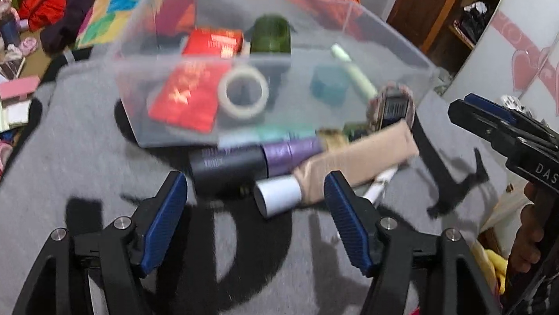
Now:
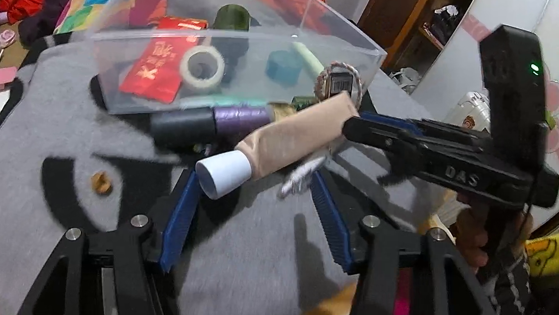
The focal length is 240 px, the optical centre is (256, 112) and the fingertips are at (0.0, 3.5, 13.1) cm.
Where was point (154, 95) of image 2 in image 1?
[189, 124]
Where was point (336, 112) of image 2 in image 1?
[393, 143]
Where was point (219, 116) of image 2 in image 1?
[270, 155]
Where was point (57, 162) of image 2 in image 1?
[83, 204]
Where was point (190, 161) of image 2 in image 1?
[235, 205]
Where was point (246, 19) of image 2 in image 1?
[286, 32]
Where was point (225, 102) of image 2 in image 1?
[272, 134]
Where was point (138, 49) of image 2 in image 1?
[167, 66]
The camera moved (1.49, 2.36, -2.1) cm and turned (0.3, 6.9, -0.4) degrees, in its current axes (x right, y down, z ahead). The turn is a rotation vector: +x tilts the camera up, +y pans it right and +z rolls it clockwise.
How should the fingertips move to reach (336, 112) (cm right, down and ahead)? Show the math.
Match in image 1: (393, 143)
Lens distortion: too large to triangulate
Depth ≈ 17.2 cm
Right of the camera ≈ 5.9 cm
Down from the camera ≈ 0.0 cm
From the fingertips = (right, down, depth) - fingertips = (5.9, 0.0, 17.2) - (0.0, 3.5, 13.1) = (5.9, -3.5, 4.1) cm
Between the fingers? no
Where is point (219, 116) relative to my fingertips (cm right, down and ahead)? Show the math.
Match in image 1: (270, 155)
Lens distortion: small
With the camera's turn undone = (270, 155) rotated by (-0.3, -6.9, 0.4) degrees = (241, 156)
Parallax in y = 156 - 116 = 40 px
Pixels from centre = 156 - 112 = 44 px
Depth = (focal length * move down - pixels from centre * move ahead) / parallax = (240 * 2.36 - 44 * (-2.1)) / 40 = (566.4 - (-92.4)) / 40 = 658.8 / 40 = 16.5 cm
Right of the camera = (x - centre x) * depth / focal length = (219 - 256) * 16.5 / 240 = -2.5 cm
Down from the camera = (y - centre y) * depth / focal length = (116 - 112) * 16.5 / 240 = 0.3 cm
From the fingertips = (right, down, depth) - fingertips = (-2.5, 0.3, 16.5) - (0.0, 3.5, 13.1) = (-2.5, -3.2, 3.4) cm
Between the fingers? no
